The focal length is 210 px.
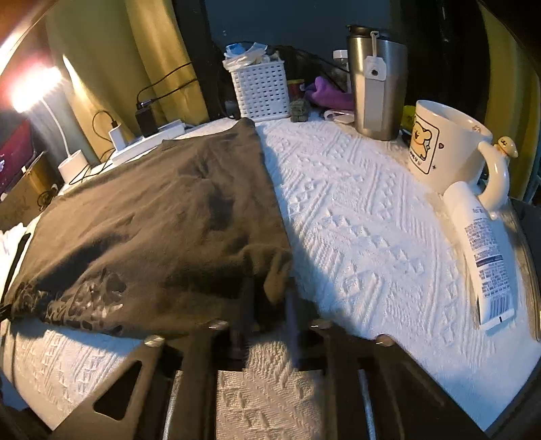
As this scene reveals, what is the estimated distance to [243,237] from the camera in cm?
14.9

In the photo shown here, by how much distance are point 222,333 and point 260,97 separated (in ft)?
1.243

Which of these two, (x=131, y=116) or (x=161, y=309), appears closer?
(x=161, y=309)

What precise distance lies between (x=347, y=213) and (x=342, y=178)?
2.02 inches

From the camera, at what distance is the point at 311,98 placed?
0.333 meters

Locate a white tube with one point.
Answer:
[480,254]

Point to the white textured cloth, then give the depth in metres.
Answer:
(355, 220), 0.159 metres

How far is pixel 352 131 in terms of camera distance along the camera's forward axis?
27.5 cm

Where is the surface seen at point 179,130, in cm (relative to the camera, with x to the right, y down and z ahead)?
(-20.3, -22.5, 39.6)

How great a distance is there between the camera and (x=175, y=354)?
0.064 metres

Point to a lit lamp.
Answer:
[37,91]

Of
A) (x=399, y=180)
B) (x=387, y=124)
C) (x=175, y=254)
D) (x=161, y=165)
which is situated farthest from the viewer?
(x=161, y=165)

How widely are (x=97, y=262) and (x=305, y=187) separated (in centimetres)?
21.7

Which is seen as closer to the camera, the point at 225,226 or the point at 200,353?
the point at 200,353

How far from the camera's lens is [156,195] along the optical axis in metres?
0.204

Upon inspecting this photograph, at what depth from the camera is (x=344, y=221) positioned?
0.525 ft

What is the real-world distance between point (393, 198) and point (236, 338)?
17.5 cm

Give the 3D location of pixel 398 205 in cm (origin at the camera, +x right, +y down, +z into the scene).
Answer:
(11.6, -2.3, 16.1)

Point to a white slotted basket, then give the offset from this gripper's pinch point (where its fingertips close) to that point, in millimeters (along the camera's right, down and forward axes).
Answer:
(260,90), offset (-17, -290, 184)

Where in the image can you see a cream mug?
[443,142]

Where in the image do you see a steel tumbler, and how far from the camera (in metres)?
(379, 85), 0.181 metres

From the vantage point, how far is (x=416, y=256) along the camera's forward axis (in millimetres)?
126

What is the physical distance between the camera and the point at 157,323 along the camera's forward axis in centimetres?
10.8
